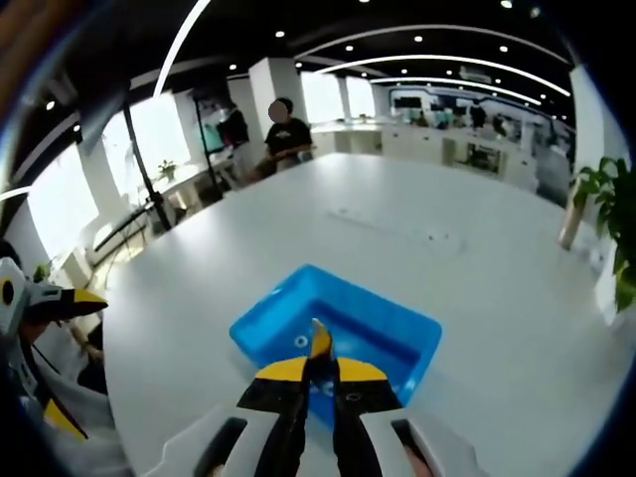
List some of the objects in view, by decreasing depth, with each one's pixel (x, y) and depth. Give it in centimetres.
1. computer monitor: [402, 101]; 332.9 cm
2. computer monitor: [445, 101]; 303.8 cm
3. white cabinet: [324, 143]; 260.2 cm
4. green potted plant: [167, 168]; 213.5 cm
5. white cabinet: [411, 143]; 192.2 cm
6. small metal nut: [301, 341]; 22.6 cm
7. blue plastic tray: [365, 326]; 22.3 cm

